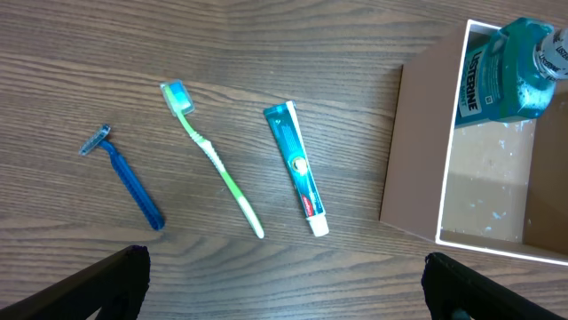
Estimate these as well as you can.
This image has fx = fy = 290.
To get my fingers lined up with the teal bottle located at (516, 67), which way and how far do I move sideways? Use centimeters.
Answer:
right 17 cm
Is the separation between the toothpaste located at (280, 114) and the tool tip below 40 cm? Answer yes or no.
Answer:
yes
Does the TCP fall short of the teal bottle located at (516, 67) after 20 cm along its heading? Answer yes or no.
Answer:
no
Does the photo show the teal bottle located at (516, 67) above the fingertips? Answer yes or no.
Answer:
yes
